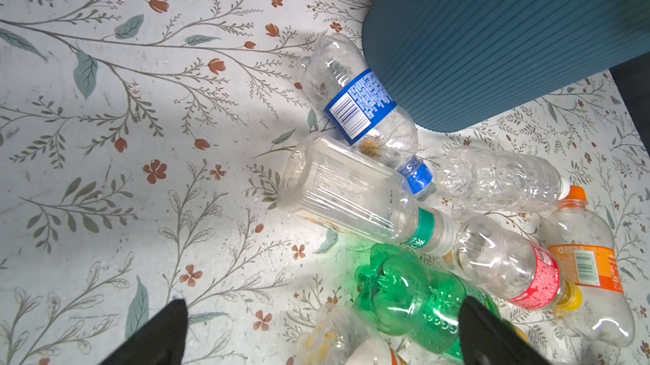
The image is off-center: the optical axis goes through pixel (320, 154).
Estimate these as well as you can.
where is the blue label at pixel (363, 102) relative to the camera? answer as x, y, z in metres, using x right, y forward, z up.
(0.036, 0.237, 0.044)

